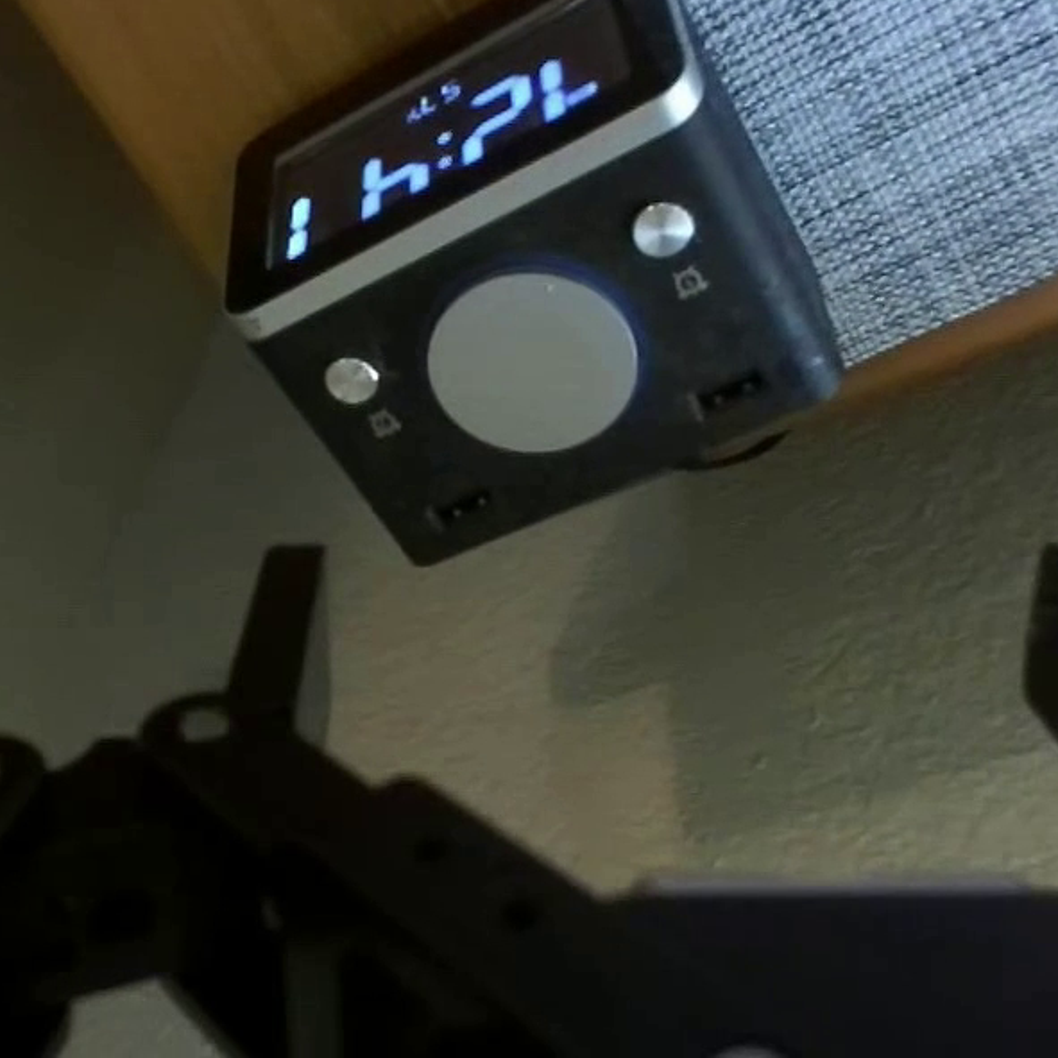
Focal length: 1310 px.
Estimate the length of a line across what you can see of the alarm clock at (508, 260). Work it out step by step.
Real size ≈ 10.4 cm
Opposite edges: (400, 54), (627, 487)
Size in the image = √((627 - 400)² + (487 - 54)²) = 489 px
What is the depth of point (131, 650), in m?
0.580
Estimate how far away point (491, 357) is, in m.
0.247
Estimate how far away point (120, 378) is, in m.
0.722
